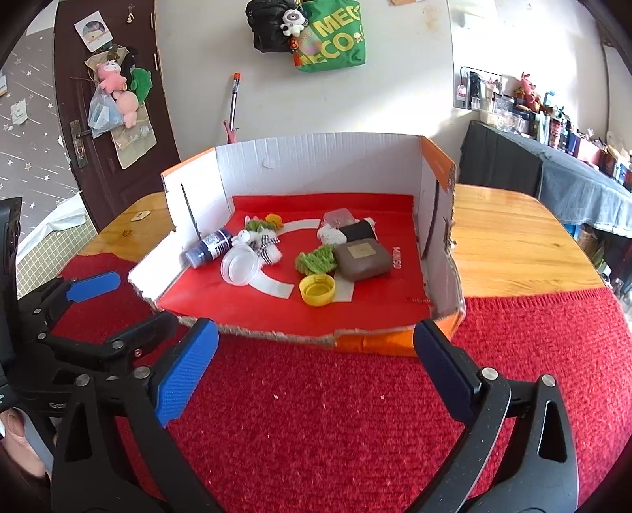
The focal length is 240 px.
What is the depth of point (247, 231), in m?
0.263
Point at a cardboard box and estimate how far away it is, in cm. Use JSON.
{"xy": [379, 343], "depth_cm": 12.6}
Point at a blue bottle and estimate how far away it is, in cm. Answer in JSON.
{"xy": [209, 248], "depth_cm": 25.6}
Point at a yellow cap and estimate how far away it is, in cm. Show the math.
Pixel: (317, 289)
Endpoints: (300, 293), (335, 287)
Size in pixels = √((335 - 300)² + (293 - 287)²) = 36 px
True size ≈ 3.1 cm
Distance from the camera = focal length × true size / size in pixels = 240 × 3.1 / 36 = 20.7 cm
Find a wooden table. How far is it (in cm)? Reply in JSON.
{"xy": [510, 253], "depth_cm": 23.3}
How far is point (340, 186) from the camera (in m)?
0.304
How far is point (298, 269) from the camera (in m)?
0.235
